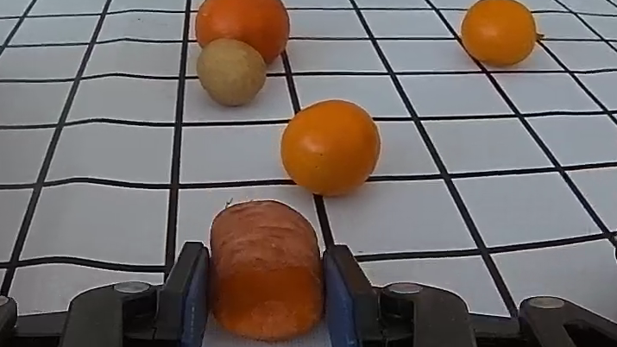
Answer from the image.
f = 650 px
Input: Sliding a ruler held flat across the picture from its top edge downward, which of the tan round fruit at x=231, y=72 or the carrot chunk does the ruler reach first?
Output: The tan round fruit.
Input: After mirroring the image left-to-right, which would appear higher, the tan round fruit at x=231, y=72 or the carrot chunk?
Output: The tan round fruit.
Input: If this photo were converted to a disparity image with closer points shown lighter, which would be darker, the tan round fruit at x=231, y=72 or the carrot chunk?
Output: The tan round fruit.
